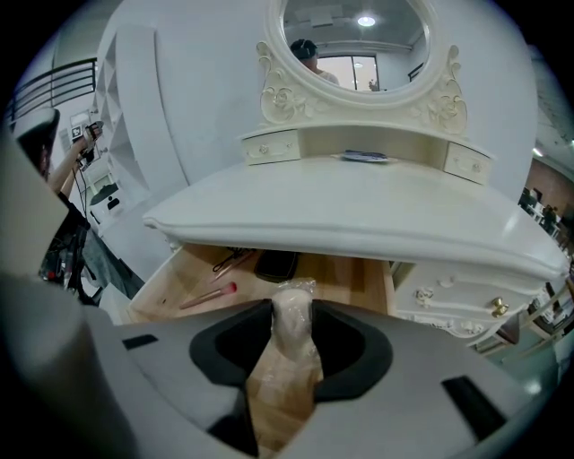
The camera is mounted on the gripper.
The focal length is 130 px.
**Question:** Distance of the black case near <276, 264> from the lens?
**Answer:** 237 millimeters

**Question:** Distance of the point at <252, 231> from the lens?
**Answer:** 113 millimeters

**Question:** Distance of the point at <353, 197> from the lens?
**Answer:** 131 millimeters

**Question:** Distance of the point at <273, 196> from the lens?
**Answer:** 157 millimeters

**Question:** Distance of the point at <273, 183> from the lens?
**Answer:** 201 millimeters

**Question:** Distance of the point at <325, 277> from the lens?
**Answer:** 219 millimeters

